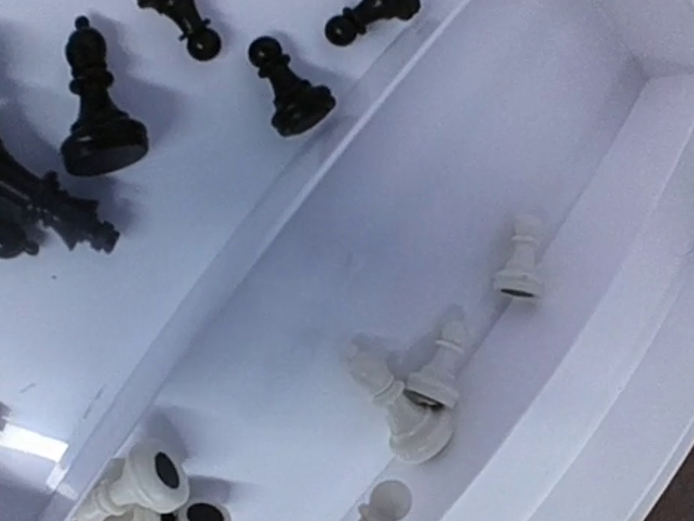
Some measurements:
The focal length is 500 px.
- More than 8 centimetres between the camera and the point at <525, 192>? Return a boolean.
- True
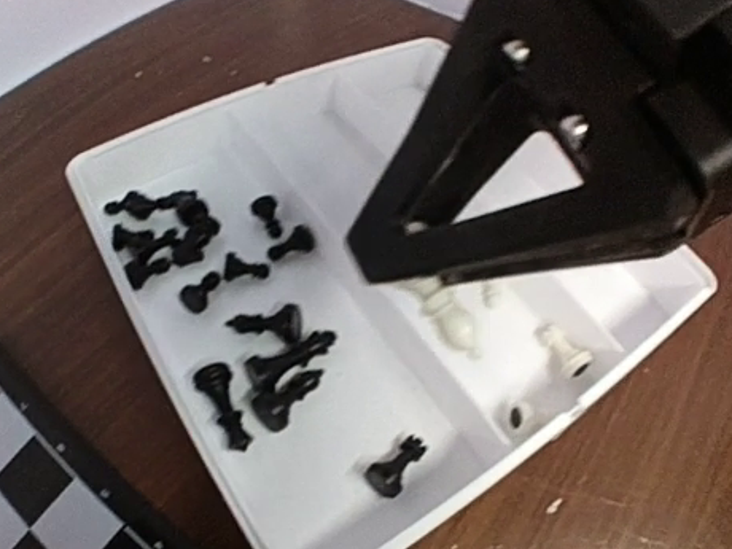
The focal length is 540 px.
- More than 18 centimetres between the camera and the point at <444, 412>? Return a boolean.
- True
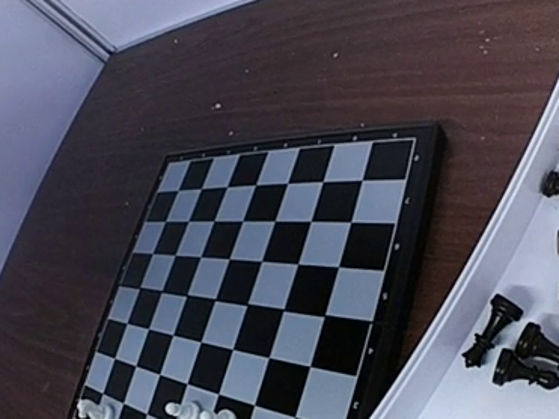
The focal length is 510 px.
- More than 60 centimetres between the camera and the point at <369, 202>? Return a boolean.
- False
